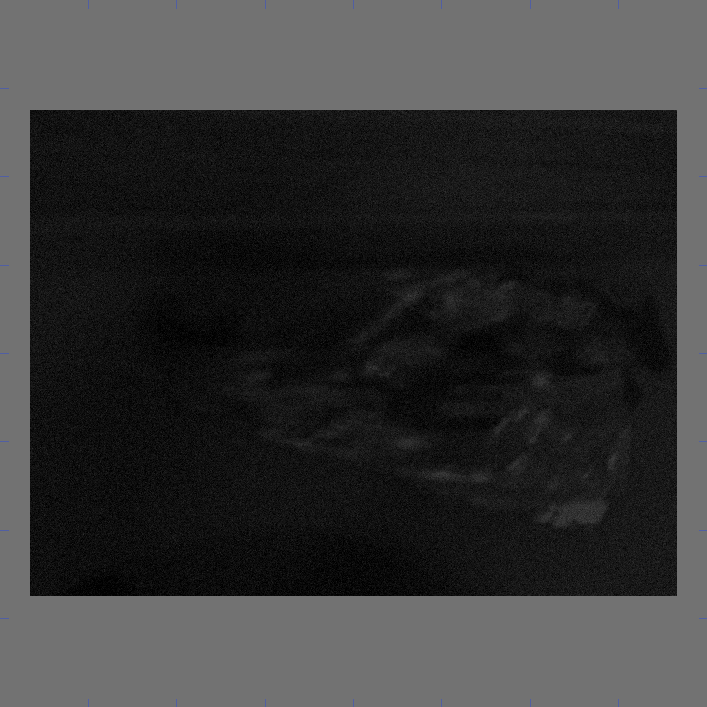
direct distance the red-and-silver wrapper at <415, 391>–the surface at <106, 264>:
87 mm
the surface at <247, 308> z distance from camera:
230 mm
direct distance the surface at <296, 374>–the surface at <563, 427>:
65 mm
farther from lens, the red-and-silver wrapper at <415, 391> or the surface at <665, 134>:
the surface at <665, 134>
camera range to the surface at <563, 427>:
201 mm
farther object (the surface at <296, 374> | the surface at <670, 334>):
the surface at <670, 334>
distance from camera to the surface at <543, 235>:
225 mm
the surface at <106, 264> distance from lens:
227 mm
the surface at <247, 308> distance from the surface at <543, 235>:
82 mm
